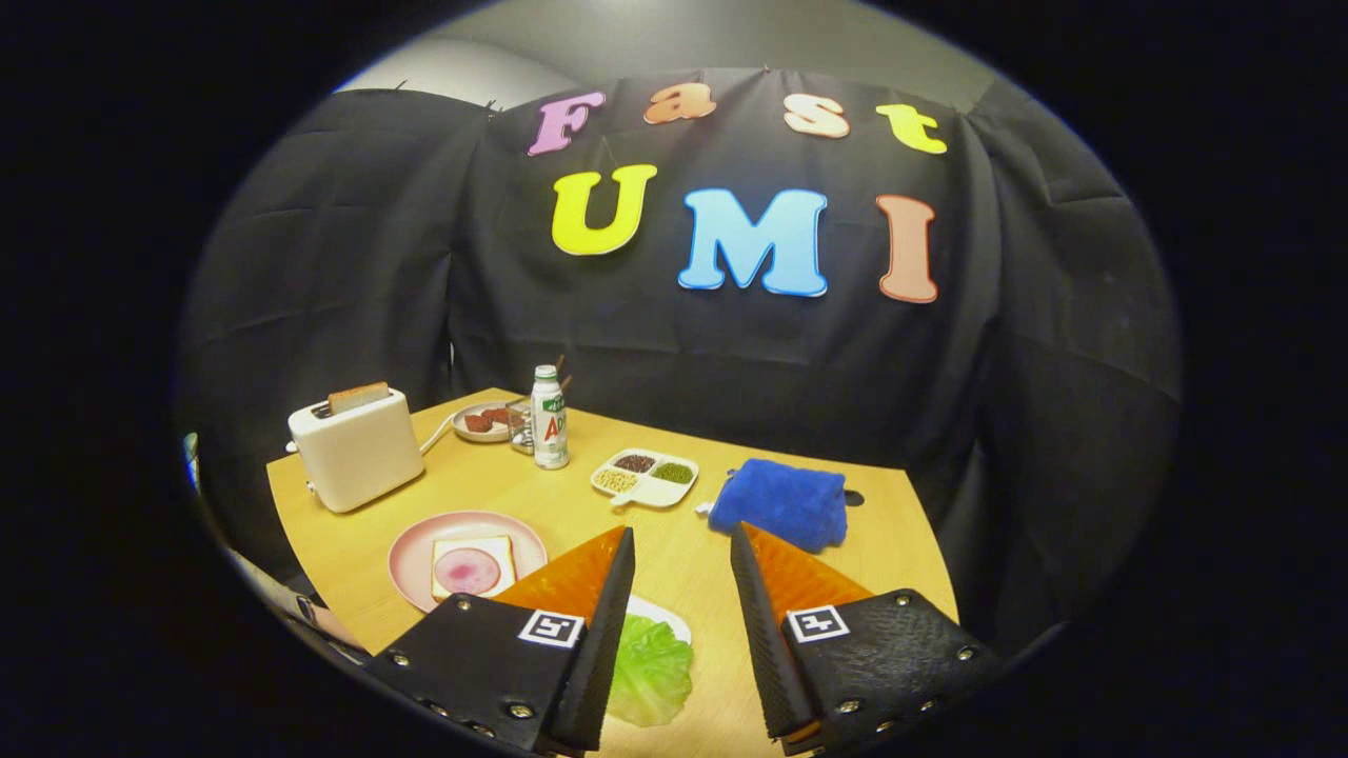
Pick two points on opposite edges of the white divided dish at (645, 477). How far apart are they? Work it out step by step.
Actual size ≈ 17.3 cm
Opposite edges: (592, 477), (695, 479)
Size in the image = √((695 - 592)² + (479 - 477)²) = 103 px
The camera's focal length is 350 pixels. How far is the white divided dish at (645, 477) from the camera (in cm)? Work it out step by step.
Depth = focal length · actual size / size in the image = 350 · 17.3 / 103 = 58.8 cm
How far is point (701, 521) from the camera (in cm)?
47.4
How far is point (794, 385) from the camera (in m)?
0.775
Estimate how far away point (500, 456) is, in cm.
59.8
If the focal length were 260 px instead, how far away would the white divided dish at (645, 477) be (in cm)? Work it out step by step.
Depth = focal length · actual size / size in the image = 260 · 17.3 / 103 = 43.7 cm
